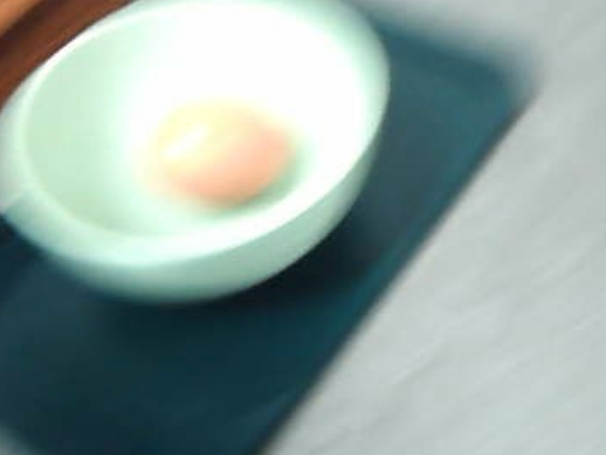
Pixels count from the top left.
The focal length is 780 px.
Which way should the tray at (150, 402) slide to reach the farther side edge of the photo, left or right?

right

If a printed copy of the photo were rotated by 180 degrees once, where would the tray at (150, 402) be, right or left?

right

